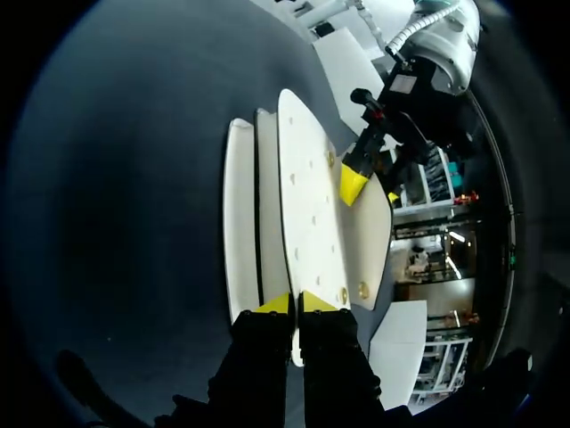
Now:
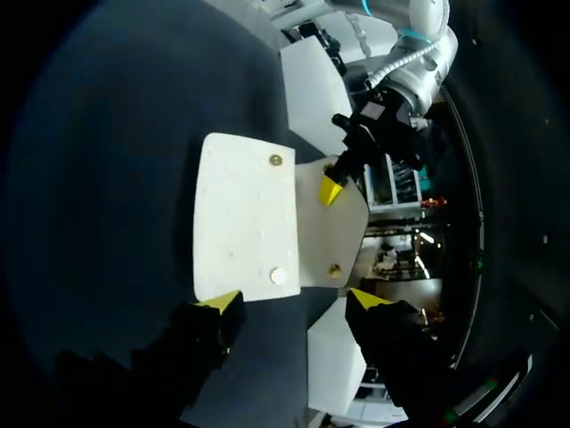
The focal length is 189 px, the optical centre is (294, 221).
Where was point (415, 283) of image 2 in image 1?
[447, 285]
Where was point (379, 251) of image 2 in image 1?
[411, 254]
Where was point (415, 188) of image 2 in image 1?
[447, 185]
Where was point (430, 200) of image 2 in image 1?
[462, 196]
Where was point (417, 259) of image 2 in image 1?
[447, 259]
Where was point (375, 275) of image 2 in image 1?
[407, 279]
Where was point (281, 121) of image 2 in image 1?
[332, 110]
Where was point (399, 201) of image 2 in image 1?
[432, 200]
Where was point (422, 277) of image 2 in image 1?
[454, 278]
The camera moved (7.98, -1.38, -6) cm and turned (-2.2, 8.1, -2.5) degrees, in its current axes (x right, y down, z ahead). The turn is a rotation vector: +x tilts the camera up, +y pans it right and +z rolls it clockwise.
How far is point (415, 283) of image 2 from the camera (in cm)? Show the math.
Match in image 1: (447, 285)
Lens distortion: too large to triangulate
Depth by eye ≈ 303.3 cm
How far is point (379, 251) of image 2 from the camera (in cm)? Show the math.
Match in image 1: (411, 254)
Lens distortion: too large to triangulate
Depth by eye ≈ 367.1 cm
